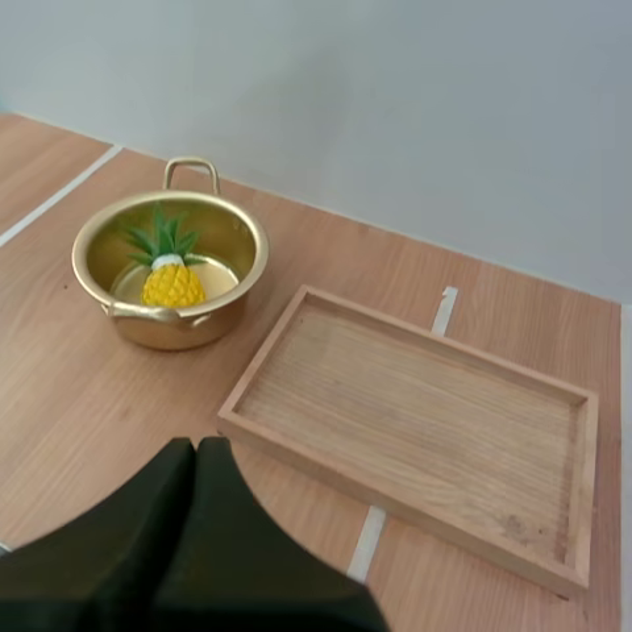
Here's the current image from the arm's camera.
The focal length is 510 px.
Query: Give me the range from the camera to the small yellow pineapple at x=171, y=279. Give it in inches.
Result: 17.3 in
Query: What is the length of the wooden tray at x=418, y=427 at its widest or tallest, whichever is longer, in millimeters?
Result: 260 mm
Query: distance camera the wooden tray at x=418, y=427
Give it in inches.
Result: 15.7 in
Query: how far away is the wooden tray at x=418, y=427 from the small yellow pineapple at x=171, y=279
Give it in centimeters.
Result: 23.4 cm
